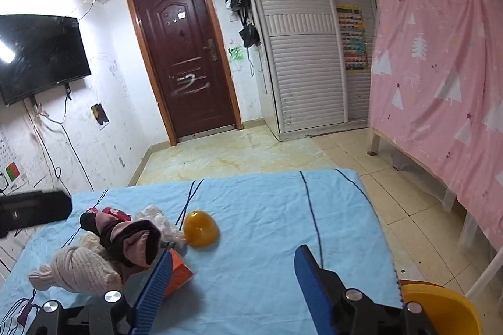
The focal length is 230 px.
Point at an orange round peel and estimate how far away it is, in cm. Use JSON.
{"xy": [200, 228], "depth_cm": 24.5}
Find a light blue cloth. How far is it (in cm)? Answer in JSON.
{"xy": [268, 330], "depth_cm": 15.5}
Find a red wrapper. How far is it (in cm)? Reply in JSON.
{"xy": [113, 212], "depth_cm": 23.8}
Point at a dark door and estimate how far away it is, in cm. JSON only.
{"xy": [187, 54], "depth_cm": 211.6}
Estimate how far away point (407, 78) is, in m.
0.974
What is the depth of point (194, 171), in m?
2.017
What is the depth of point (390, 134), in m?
1.301
